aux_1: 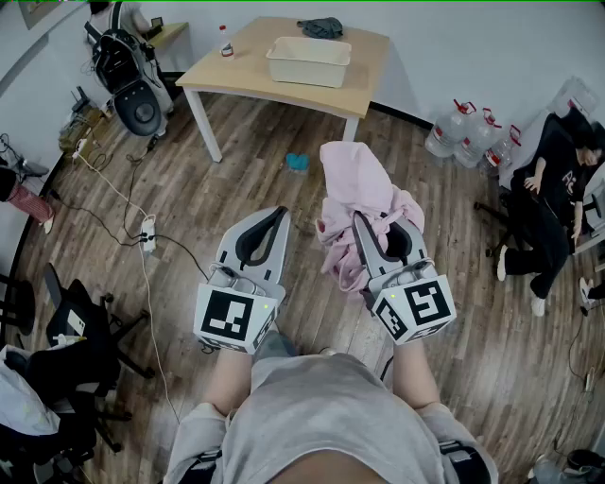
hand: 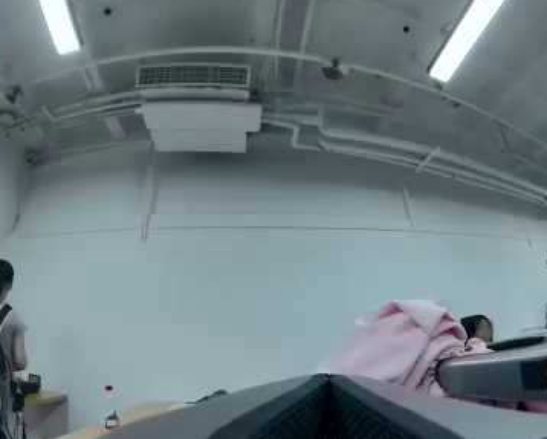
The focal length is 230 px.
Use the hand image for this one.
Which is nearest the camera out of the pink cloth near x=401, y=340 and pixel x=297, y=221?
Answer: pink cloth near x=401, y=340
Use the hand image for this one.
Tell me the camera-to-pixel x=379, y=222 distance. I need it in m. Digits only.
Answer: 2.25
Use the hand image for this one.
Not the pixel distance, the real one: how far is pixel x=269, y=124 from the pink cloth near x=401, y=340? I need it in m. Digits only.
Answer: 2.37
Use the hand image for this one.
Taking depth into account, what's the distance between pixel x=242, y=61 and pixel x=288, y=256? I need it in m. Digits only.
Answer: 1.85
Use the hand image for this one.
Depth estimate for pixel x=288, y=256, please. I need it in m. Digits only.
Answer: 2.02
